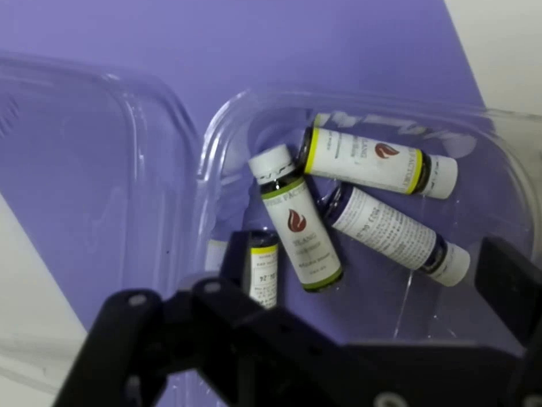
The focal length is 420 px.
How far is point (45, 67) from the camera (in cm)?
22.7
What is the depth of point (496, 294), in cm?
14.7
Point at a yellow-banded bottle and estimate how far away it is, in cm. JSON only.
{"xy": [361, 159], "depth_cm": 20.8}
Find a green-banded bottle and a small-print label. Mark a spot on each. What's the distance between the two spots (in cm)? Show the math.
Green-banded bottle: pixel (301, 233), depth ≈ 21.8 cm
Small-print label: pixel (394, 230), depth ≈ 21.5 cm
Difference in the image plane ≈ 4.7 cm
Depth difference = 21.8 - 21.5 = 0.3 cm
Straight-line distance = sqrt(difference in the image plane^2 + depth difference^2) = sqrt(4.7^2 + 0.3^2) = 4.7 cm
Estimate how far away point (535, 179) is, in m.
0.234
